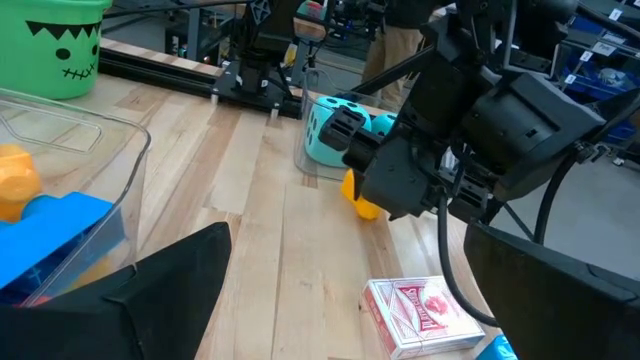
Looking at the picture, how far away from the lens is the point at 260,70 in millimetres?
565

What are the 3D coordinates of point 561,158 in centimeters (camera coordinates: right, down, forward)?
(15.8, -1.6, 21.1)

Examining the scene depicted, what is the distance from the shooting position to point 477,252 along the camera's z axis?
0.10 metres

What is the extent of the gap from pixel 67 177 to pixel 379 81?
47.1 centimetres

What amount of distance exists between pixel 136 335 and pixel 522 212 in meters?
2.91

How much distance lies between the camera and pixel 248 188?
1.302ft

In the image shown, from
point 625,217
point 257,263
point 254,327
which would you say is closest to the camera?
point 254,327

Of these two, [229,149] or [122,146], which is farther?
[229,149]

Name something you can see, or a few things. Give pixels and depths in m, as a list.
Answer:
- white-and-red card box [415,315]: 0.279 m

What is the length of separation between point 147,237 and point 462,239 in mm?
374

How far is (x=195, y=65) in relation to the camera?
70.4cm

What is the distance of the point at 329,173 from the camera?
479mm

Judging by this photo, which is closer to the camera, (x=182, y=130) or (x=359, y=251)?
(x=359, y=251)

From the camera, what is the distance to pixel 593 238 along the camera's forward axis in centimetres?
242.7

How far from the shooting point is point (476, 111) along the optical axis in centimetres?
22.8

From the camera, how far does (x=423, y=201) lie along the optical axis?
0.27m

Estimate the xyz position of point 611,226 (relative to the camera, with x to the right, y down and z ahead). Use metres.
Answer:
(2.425, 0.361, 2.684)

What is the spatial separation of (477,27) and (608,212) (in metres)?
3.71
